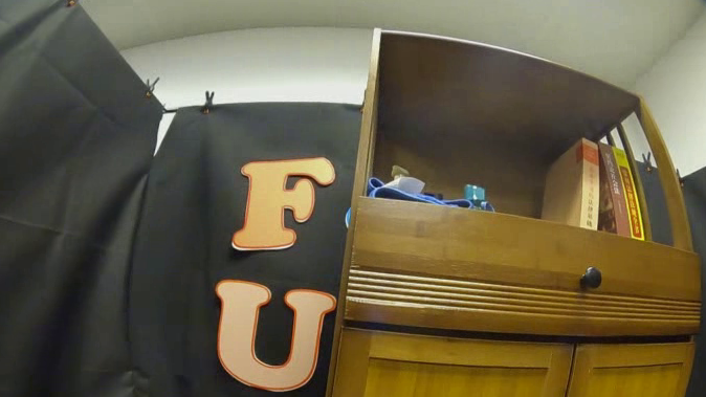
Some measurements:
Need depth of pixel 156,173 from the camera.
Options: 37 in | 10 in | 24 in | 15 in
37 in
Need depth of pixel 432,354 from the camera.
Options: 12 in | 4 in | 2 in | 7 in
12 in
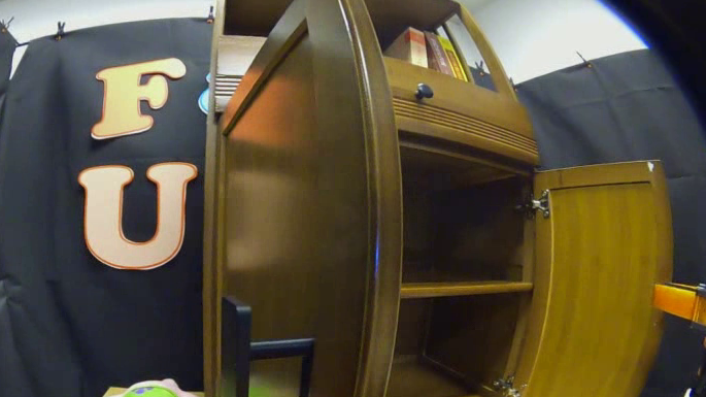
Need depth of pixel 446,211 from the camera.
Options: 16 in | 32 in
32 in
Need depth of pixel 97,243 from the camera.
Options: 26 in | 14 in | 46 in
26 in
